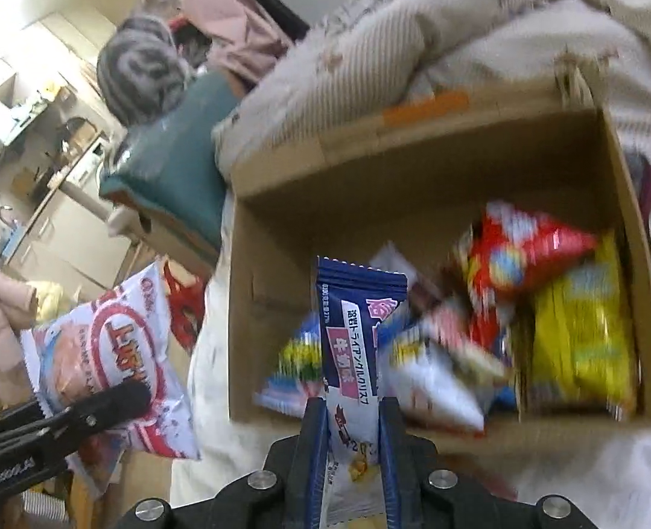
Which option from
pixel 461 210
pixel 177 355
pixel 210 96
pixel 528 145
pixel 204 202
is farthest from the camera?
pixel 177 355

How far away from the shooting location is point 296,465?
0.252 ft

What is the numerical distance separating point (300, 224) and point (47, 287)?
2182mm

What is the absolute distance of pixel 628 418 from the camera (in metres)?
0.135

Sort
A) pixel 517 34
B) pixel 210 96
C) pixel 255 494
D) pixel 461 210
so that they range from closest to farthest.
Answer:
pixel 255 494, pixel 461 210, pixel 517 34, pixel 210 96

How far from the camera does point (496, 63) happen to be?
37.9cm

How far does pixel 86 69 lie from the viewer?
7.594ft

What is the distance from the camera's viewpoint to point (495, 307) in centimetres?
19.7

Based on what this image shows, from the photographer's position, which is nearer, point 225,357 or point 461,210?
point 461,210

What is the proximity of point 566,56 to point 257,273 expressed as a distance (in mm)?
425

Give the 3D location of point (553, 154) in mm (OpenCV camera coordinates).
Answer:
(152, -80, 212)

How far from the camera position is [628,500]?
5.42 inches

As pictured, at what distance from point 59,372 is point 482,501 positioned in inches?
7.86

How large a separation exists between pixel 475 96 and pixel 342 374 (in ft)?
1.137

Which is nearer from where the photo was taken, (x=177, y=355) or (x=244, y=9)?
(x=244, y=9)

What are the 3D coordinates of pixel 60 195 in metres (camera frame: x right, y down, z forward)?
(-1.915, -0.568, 2.168)

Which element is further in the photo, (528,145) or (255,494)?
(528,145)

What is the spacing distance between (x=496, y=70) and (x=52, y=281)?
256.2cm

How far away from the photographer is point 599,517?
14.4cm

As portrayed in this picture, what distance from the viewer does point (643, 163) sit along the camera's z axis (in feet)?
0.675

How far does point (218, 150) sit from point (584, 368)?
25.06 inches

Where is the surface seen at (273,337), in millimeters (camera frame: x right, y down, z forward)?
(-45, 61, 308)

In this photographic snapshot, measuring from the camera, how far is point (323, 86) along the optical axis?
43.8cm
